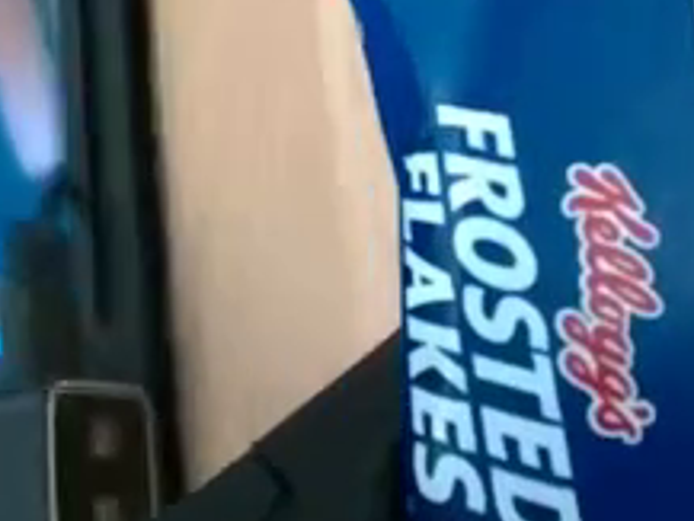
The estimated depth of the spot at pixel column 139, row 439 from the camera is 0.271 meters.
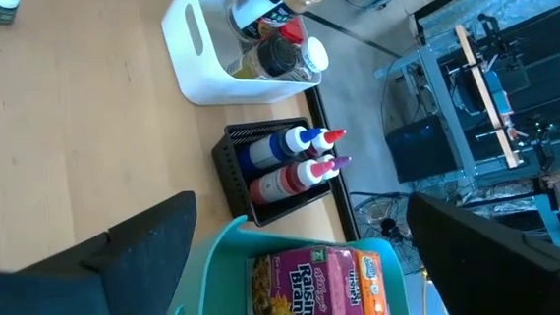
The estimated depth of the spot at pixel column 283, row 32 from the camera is 0.417 meters.
